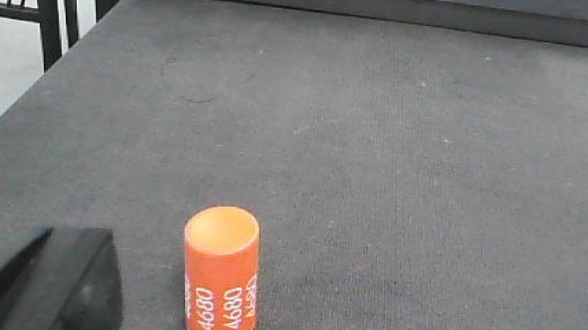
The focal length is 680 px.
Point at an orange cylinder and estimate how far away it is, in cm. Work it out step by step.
Position in the image: (222, 234)
Edge pixels: (185, 276), (256, 276)
Span in the image = 256 - 185 = 71 px
Physical span ~ 4.2 cm
Depth = focal length * physical span / span in the image = 680 * 4.2 / 71 = 40.2 cm
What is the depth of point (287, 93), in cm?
72.0
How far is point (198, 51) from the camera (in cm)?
78.5
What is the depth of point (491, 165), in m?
0.647
